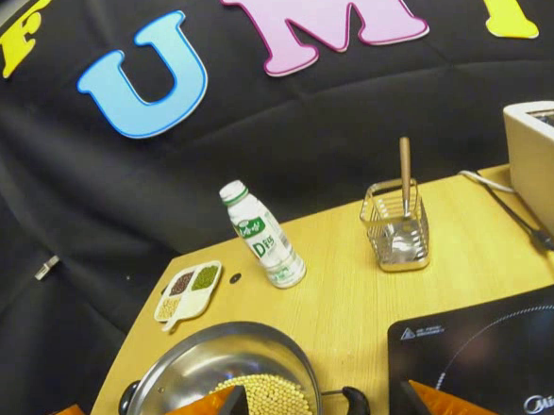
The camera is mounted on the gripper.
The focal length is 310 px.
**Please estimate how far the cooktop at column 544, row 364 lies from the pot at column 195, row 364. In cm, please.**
I'd say 39.9 cm.

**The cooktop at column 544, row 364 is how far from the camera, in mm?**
Depth: 138 mm.

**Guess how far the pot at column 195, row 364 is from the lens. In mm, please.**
Looks like 340 mm.

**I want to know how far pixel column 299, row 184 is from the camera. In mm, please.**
I'd estimate 733 mm.

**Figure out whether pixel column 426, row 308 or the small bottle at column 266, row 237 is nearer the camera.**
The closer one is pixel column 426, row 308.

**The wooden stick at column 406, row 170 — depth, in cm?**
The wooden stick at column 406, row 170 sits about 40.7 cm away.

